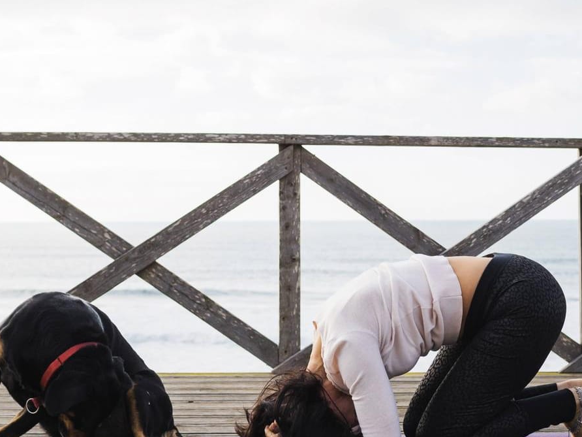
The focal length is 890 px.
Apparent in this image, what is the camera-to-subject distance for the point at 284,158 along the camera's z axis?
442 cm

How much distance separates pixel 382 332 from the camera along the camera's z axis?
2.33m

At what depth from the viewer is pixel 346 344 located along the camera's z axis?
2.26 metres

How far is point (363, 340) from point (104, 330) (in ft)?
2.42

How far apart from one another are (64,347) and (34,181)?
7.59ft

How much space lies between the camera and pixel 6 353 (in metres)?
2.35

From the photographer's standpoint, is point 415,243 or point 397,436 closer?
point 397,436

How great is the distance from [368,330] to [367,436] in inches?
11.7

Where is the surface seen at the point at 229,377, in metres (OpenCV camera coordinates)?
(-0.29, 0.75, 4.28)

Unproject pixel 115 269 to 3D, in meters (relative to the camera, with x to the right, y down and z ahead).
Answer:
(-0.84, 0.24, 4.39)

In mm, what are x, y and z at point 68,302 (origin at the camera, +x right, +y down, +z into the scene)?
(-586, 220, 2428)

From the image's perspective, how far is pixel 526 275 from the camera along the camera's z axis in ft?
8.24

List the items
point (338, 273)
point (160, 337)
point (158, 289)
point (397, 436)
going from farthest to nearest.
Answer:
point (338, 273), point (160, 337), point (158, 289), point (397, 436)

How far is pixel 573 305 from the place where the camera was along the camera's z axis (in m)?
16.4

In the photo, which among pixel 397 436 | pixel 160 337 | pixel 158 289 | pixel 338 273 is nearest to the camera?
pixel 397 436

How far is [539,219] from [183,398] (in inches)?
1414

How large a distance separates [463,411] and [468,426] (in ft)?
0.15

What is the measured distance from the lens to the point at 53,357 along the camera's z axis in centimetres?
231

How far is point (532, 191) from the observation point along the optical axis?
4.44 metres

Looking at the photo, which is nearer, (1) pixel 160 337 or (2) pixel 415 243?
(2) pixel 415 243

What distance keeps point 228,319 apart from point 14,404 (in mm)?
1072

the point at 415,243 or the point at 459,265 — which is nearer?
the point at 459,265

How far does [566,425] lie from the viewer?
258cm
